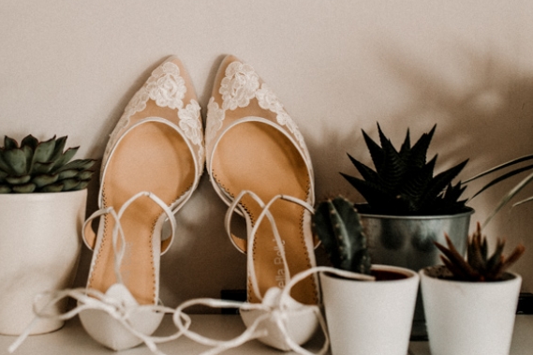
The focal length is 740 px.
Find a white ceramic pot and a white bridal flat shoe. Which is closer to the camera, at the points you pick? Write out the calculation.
White ceramic pot: pixel (23, 254), depth ≈ 62.2 cm
White bridal flat shoe: pixel (140, 205), depth ≈ 69.6 cm
Comparison: 62.2 < 69.6
Answer: white ceramic pot
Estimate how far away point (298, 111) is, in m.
0.718
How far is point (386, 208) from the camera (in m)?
0.616
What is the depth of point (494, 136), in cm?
70.6
